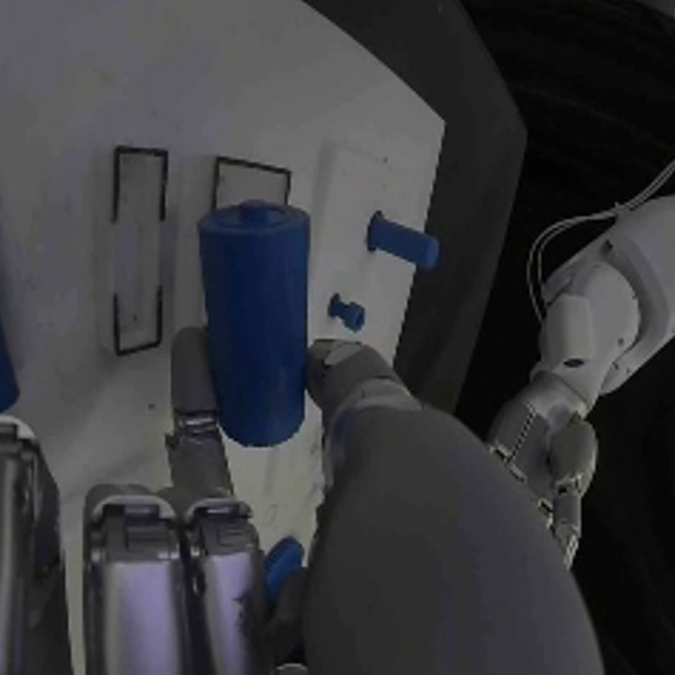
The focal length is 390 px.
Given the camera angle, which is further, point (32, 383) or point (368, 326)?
point (368, 326)

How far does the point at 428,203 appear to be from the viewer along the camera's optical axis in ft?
1.103

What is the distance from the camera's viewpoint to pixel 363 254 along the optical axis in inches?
10.16

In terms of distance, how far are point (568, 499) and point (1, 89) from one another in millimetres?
377

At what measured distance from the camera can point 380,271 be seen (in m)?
0.287

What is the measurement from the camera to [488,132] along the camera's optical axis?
1.449 ft

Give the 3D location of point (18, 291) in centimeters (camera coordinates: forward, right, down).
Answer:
(9.4, -9.8, -1.7)

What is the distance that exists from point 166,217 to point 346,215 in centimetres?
12.3

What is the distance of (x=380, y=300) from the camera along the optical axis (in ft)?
0.989

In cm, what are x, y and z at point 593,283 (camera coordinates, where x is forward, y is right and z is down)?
(35.4, 26.1, -5.6)

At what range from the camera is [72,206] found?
0.105 metres

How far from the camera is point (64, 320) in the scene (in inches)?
4.33

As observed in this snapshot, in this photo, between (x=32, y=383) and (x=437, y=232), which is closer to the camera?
(x=32, y=383)

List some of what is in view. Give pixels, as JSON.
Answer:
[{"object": "thick blue cylinder", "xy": [252, 317]}]

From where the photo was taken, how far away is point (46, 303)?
0.340 feet

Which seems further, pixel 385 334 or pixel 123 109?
pixel 385 334

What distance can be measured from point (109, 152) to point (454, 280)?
41.7cm

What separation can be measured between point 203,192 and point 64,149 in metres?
0.052
